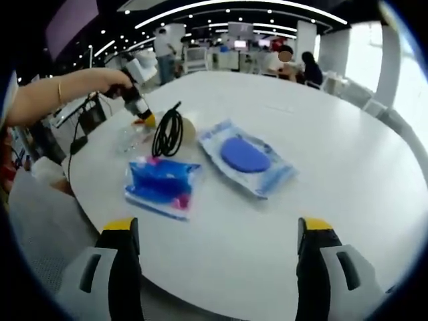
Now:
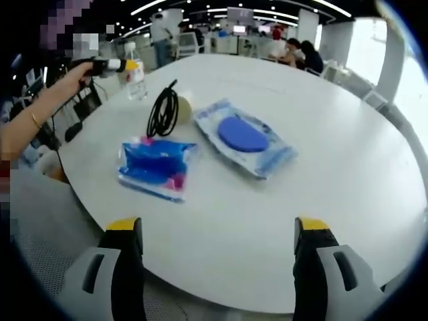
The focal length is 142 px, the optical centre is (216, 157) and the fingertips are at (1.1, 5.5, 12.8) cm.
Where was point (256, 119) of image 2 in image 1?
[258, 139]
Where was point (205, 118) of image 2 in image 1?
[209, 139]
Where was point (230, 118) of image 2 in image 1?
[232, 139]
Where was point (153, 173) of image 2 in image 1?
[159, 193]
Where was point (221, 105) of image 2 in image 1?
[224, 126]
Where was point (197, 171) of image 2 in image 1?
[201, 192]
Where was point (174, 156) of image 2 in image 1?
[180, 178]
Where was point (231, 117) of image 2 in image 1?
[234, 138]
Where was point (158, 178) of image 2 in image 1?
[163, 198]
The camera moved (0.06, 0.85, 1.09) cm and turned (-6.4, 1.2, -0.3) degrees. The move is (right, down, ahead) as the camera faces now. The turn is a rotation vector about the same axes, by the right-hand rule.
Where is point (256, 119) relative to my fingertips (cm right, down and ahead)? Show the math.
Match in image 1: (258, 139)
Lens distortion: small
With the camera's turn undone = (258, 139) rotated by (6.4, -1.2, 0.3) degrees = (256, 123)
Disparity in y = 123 - 119 = 4 px, too small to triangulate
Depth: about 29.7 cm
Right of the camera: about 8.7 cm
Down from the camera: about -8.5 cm
From the fingertips = (right, down, depth) - fingertips = (8.7, -8.5, 29.7) - (1.1, 5.5, 12.8) = (7.6, -14.0, 16.9) cm
Between the fingers? no
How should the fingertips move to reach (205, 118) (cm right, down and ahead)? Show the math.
Match in image 1: (209, 139)
Lens distortion: small
With the camera's turn undone = (209, 139) rotated by (6.4, -1.2, 0.3) degrees = (206, 123)
Disparity in y = 123 - 118 = 5 px, too small to triangulate
Depth: about 29.7 cm
Right of the camera: about -2.4 cm
Down from the camera: about -8.6 cm
From the fingertips = (right, down, depth) - fingertips = (-2.4, -8.6, 29.7) - (1.1, 5.5, 12.8) = (-3.5, -14.1, 16.9) cm
Between the fingers? no
